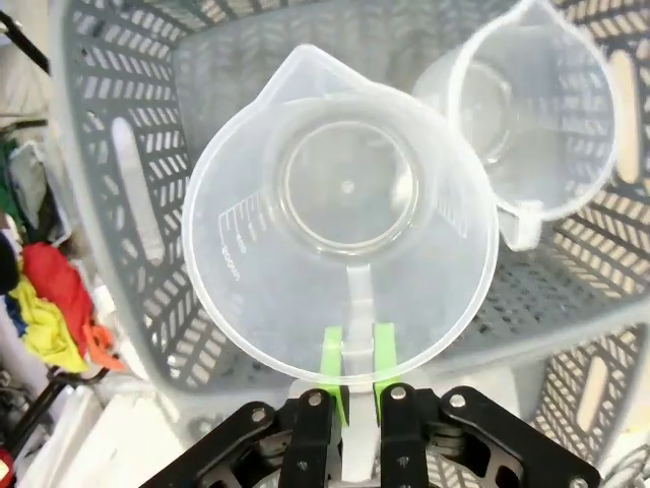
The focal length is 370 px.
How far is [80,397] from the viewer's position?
1359mm

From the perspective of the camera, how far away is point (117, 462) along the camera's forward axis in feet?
3.428

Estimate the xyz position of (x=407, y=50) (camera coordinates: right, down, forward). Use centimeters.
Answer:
(5.6, -13.9, 22.8)

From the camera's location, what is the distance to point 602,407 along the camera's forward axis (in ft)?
0.720

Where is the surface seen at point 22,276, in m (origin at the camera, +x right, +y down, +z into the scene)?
(-1.096, 0.094, 1.002)

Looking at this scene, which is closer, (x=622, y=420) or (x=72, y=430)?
(x=622, y=420)

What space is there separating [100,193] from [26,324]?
4.510ft

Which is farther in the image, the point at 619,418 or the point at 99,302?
the point at 99,302

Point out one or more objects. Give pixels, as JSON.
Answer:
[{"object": "clear measuring beaker", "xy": [345, 214]}, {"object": "grey mesh basket", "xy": [123, 183]}]

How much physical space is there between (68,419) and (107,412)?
0.642ft

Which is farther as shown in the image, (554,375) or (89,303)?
(89,303)

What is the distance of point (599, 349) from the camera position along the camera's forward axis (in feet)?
0.748

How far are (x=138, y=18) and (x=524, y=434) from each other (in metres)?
0.255

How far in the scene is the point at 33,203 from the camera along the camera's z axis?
98.3 cm

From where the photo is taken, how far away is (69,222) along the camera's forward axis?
3.543 ft

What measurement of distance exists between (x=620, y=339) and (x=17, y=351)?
2268mm

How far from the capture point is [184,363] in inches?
7.68

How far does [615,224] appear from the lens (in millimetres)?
197
